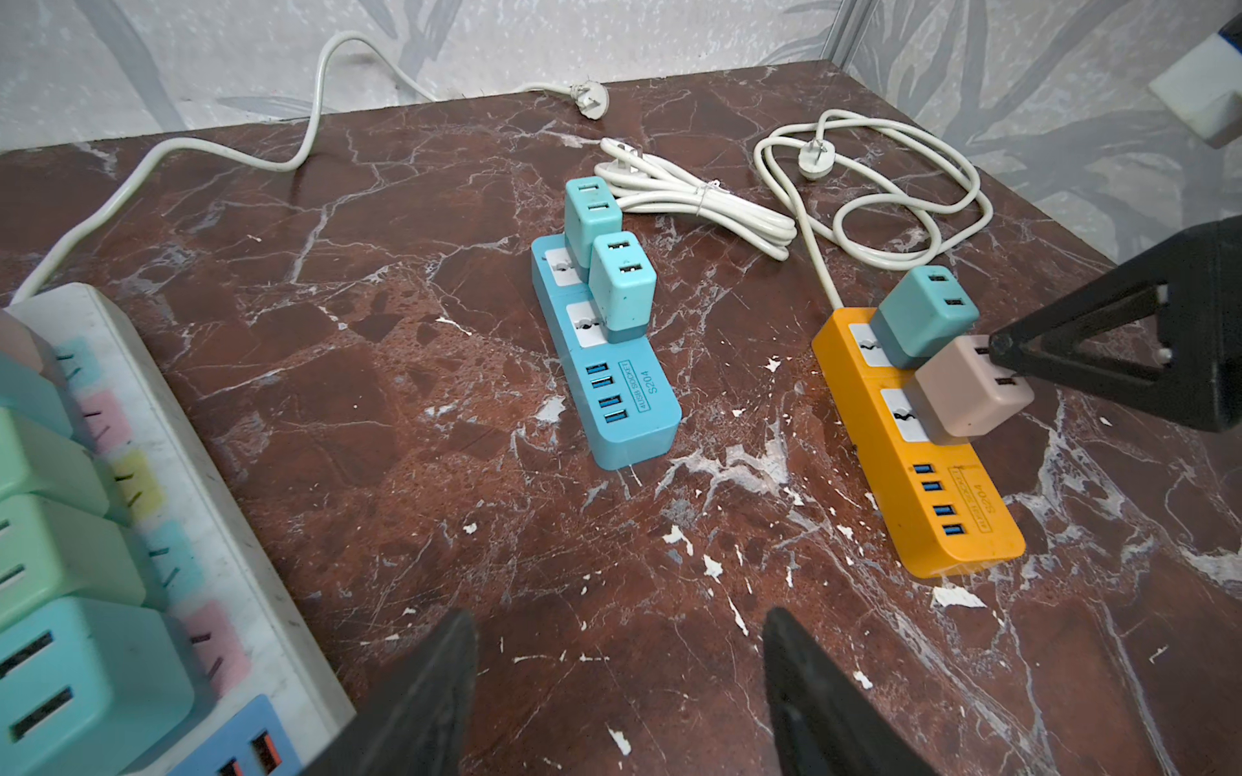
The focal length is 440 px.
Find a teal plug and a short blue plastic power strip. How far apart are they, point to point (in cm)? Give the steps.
Teal plug: pixel (623, 279), depth ≈ 22.9 cm
Short blue plastic power strip: pixel (614, 373), depth ≈ 25.1 cm
Difference across the image ≈ 4.6 cm
Depth difference = 25.1 − 22.9 = 2.2 cm
Straight-line distance = √(difference across the image² + depth difference²) = √(4.6² + 2.2²) = 5.1 cm
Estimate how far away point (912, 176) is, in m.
0.475
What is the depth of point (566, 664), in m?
0.199
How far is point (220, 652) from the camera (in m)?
0.163
